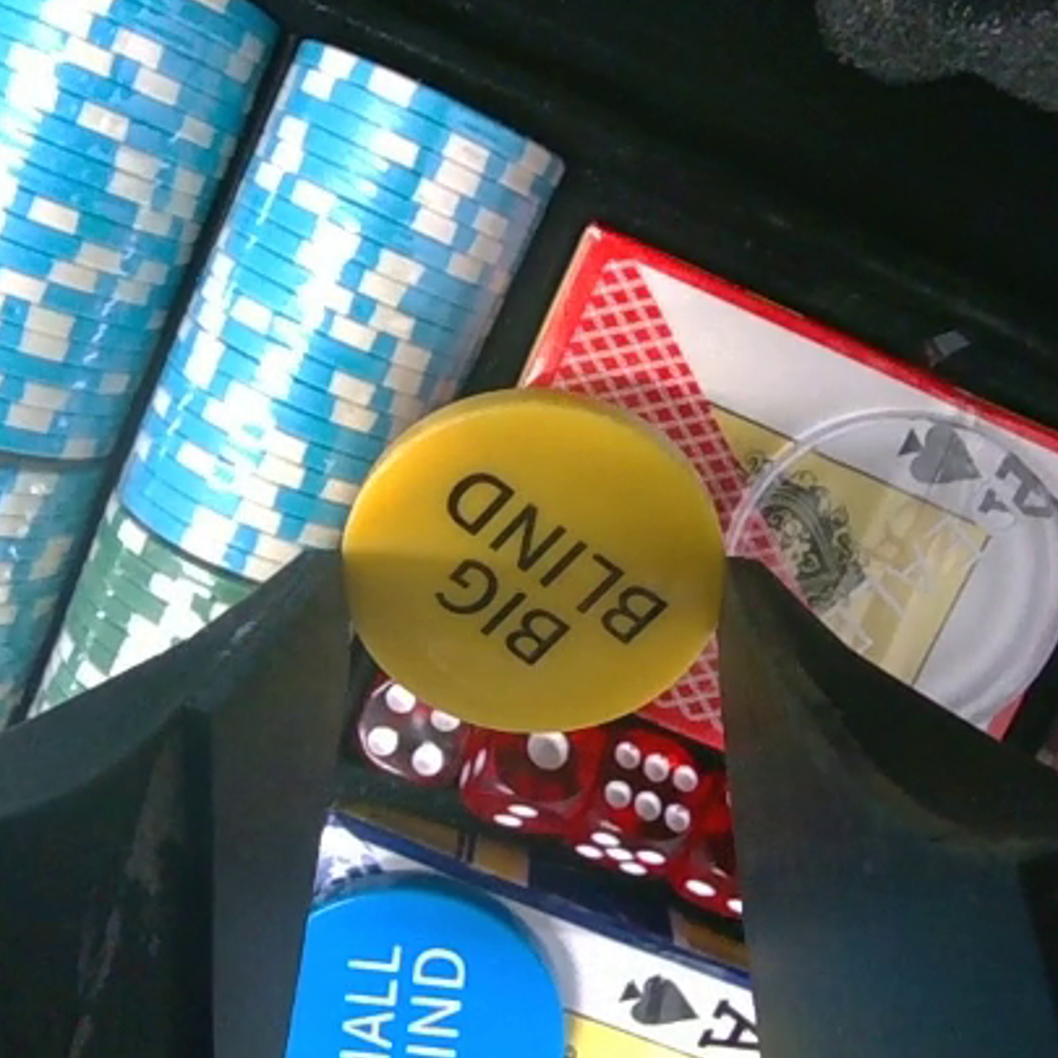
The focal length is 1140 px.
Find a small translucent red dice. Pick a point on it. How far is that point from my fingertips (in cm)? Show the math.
Where the fingertips would meet: at (530, 579), depth ~ 14.9 cm
Small translucent red dice: at (526, 769), depth ~ 17.2 cm
Ahead = object depth - fingertip depth = 17.2 - 14.9 = 2.3 cm
Right of the fingertips ~ -0.2 cm
Down from the fingertips ~ 3.2 cm
Total distance = sqrt(ahead**2 + right**2 + down**2) = sqrt(2.3**2 + (-0.2)**2 + 3.2**2) = 3.9 cm
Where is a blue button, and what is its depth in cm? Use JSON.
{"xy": [427, 978], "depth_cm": 16.9}
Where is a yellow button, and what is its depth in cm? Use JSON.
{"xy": [534, 539], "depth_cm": 14.0}
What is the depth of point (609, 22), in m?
0.146
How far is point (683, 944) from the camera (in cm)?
6.8
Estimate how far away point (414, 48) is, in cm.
14.5
